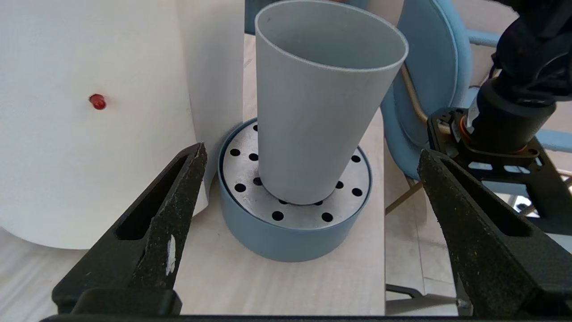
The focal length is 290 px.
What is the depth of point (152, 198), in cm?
9.4
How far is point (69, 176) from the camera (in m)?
0.156
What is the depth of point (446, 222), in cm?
10.0
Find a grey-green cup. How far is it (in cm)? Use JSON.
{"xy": [332, 50], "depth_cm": 19.0}
